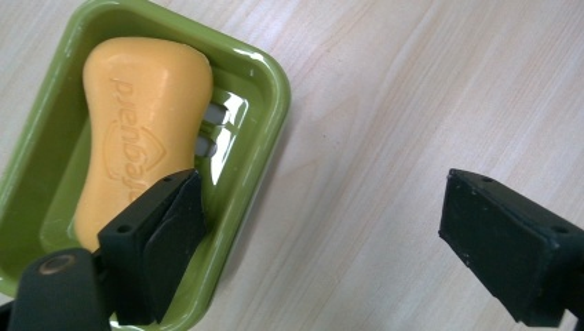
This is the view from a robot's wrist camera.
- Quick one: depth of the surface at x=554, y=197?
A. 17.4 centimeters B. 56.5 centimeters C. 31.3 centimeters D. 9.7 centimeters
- A
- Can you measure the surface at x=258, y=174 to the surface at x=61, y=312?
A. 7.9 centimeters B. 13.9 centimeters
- A
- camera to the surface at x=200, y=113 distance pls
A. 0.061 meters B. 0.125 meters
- B
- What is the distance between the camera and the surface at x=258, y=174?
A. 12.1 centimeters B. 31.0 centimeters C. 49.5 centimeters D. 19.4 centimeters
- A
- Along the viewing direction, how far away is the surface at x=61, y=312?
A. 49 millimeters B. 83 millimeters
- A
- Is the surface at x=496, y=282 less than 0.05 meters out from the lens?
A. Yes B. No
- B
